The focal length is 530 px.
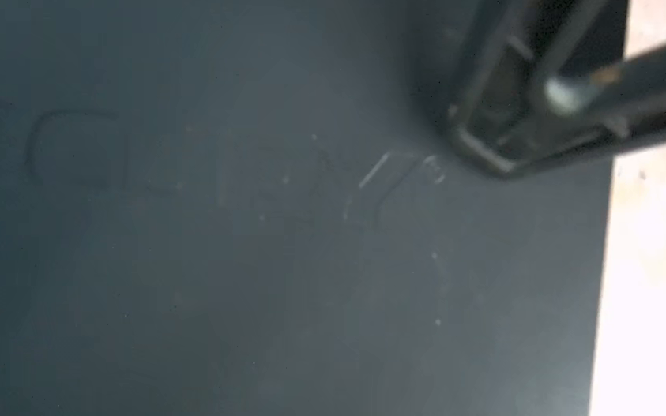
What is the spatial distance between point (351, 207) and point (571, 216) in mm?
35

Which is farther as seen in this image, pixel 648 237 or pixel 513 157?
pixel 648 237

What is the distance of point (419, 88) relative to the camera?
0.087 meters

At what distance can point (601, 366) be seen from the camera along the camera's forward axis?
0.323ft

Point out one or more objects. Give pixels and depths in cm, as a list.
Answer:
- switch [118,272]: 8.7 cm

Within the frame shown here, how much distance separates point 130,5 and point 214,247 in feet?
0.131

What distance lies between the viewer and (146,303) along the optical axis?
0.085 metres

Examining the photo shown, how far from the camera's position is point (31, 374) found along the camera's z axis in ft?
0.276

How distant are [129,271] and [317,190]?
0.032 metres

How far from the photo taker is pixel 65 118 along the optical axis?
0.301 ft

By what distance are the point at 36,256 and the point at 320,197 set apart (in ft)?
0.150

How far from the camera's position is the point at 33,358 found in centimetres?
8.5

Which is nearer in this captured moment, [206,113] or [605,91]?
[605,91]

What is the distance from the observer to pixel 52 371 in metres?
0.084

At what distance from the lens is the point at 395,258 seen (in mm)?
83

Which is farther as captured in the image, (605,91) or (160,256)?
(160,256)

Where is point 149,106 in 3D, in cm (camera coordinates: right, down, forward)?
(-2.9, -1.4, 9.1)

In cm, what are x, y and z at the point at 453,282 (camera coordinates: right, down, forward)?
(1.9, 1.2, 8.3)
